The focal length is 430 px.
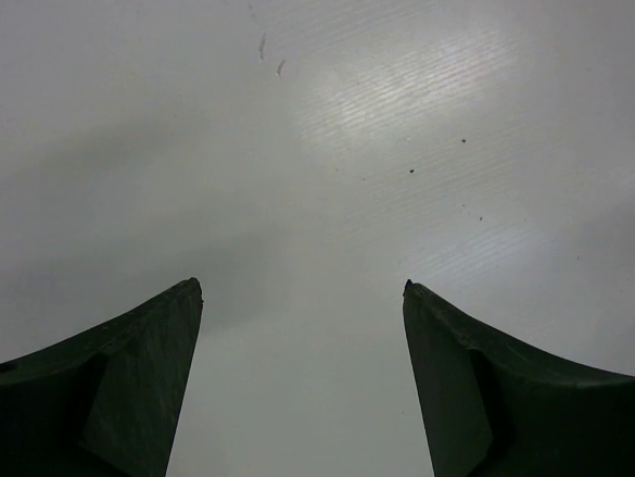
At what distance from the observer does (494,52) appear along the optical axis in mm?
299

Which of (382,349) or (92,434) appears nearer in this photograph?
(92,434)

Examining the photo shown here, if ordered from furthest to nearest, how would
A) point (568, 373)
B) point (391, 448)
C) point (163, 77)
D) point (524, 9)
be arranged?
point (391, 448)
point (524, 9)
point (163, 77)
point (568, 373)

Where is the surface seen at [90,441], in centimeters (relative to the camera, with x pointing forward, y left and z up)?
(7.8, 4.2, -3.7)

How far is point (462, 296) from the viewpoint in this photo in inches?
13.51

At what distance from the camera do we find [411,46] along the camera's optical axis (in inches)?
11.39

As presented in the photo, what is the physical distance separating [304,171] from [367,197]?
50mm

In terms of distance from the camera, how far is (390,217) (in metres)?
0.32

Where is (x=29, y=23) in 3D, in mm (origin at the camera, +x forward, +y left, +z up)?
(254, 172, 129)

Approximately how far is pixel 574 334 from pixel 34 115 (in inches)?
17.62

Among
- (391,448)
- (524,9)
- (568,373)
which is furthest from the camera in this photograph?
(391,448)

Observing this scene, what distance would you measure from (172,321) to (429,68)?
10.02 inches

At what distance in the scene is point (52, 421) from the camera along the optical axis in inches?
2.62

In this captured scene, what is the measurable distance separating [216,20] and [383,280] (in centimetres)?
21.5

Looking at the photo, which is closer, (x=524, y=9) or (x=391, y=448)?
(x=524, y=9)

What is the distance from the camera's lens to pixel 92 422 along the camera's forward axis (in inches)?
3.07

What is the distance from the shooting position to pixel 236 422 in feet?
1.11

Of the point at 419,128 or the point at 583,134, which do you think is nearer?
the point at 419,128

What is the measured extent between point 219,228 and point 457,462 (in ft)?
0.78

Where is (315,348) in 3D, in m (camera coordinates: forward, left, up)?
(0.334, 0.002, -0.086)

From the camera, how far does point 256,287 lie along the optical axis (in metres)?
0.32

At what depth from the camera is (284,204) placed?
30.3 centimetres

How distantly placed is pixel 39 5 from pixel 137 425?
269 millimetres
